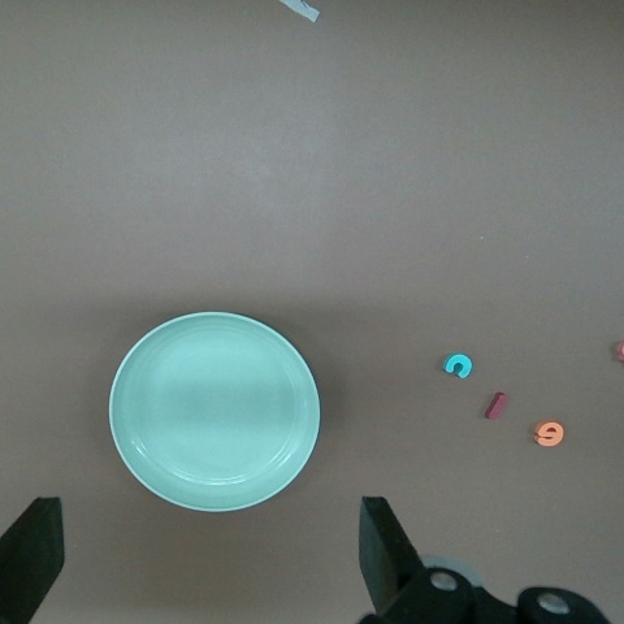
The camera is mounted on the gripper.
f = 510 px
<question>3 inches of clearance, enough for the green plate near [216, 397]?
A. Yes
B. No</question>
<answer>B.</answer>
